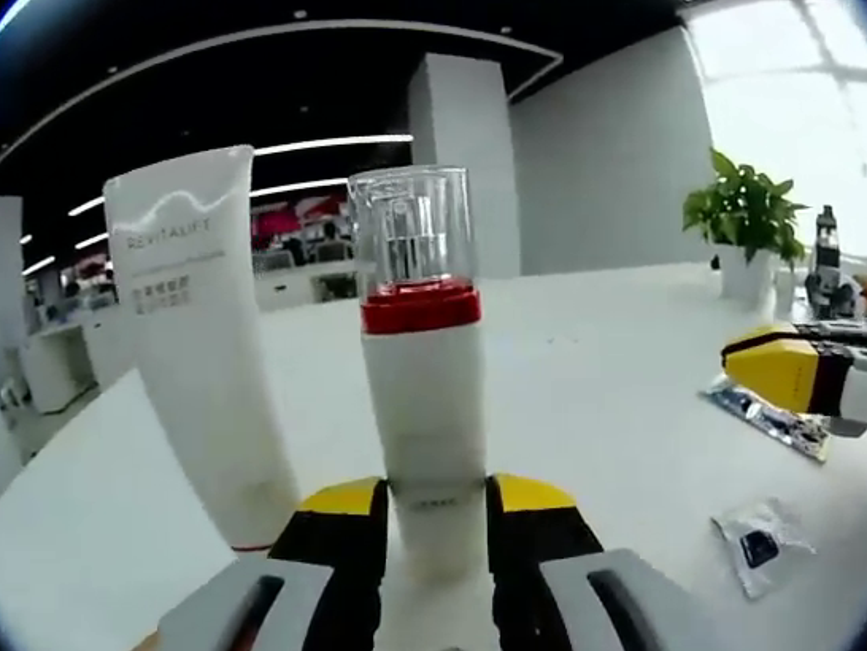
If this photo were printed on thin paper and viewed through the back against a light, would the tall white tube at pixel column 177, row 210 appear to the left or right of the white bottle at pixel column 413, row 226?
Answer: right
If the white bottle at pixel column 413, row 226 were packed so it is in the same image column as the tall white tube, would that mean pushing it left?
Answer: yes
